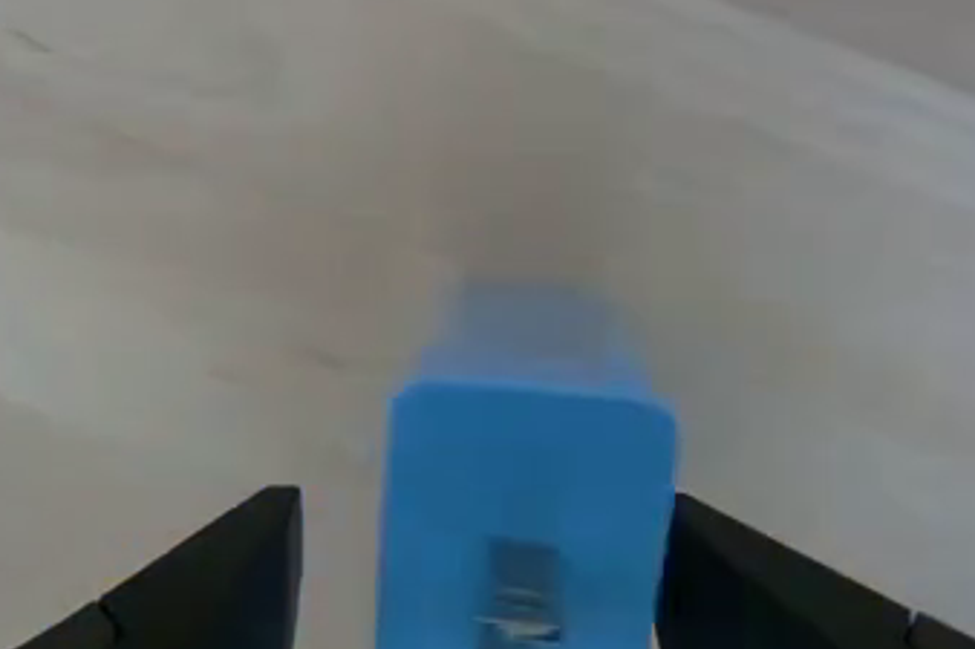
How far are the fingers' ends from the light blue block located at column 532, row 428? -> The light blue block located at column 532, row 428 lies roughly 0.027 meters from the fingertips.
